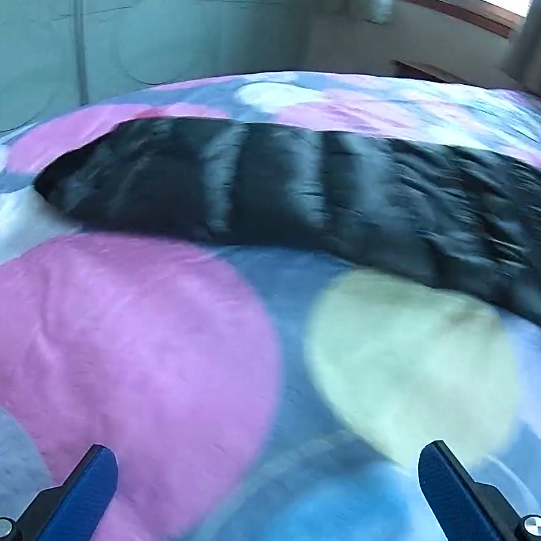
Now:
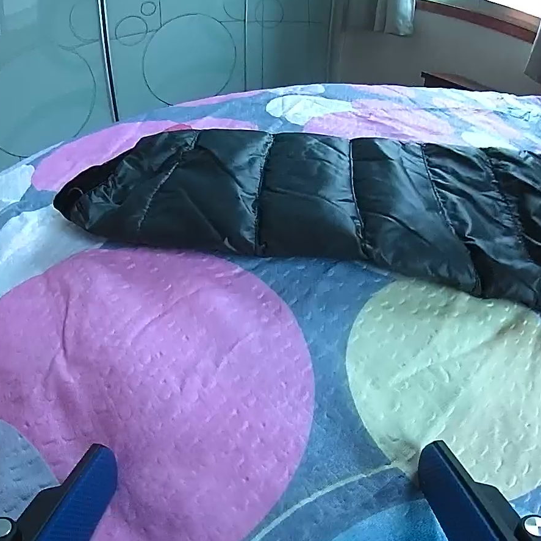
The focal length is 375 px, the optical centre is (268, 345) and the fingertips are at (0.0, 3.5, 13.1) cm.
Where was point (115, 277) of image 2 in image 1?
[92, 261]
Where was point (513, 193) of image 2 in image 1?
[474, 190]
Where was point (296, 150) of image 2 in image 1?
[267, 142]
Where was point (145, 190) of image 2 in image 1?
[121, 175]
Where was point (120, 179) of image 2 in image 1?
[96, 164]
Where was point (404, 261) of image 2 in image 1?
[364, 253]
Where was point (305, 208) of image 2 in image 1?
[273, 199]
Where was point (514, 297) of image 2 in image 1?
[468, 289]
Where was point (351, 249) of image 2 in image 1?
[315, 239]
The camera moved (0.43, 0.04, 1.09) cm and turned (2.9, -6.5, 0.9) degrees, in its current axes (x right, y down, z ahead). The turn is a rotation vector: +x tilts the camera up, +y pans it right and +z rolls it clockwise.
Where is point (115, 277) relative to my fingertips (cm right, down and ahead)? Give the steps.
Same point in image 1: (92, 261)
Lens distortion: too large to triangulate
Depth ≈ 14.9 cm
Right of the camera ≈ -6.6 cm
Down from the camera ≈ -2.9 cm
From the fingertips = (right, down, depth) − fingertips = (-6.6, -2.9, 14.9) − (0.0, 3.5, 13.1) = (-6.6, -6.4, 1.8) cm
Between the fingers? no
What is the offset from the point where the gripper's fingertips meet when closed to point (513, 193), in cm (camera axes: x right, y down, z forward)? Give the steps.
Same point in image 1: (474, 190)
Lens distortion: too large to triangulate
Depth ≈ 17.1 cm
Right of the camera ≈ 14.3 cm
Down from the camera ≈ -8.9 cm
From the fingertips = (right, down, depth) − fingertips = (14.3, -8.9, 17.1) − (0.0, 3.5, 13.1) = (14.3, -12.4, 4.0) cm
Between the fingers? no
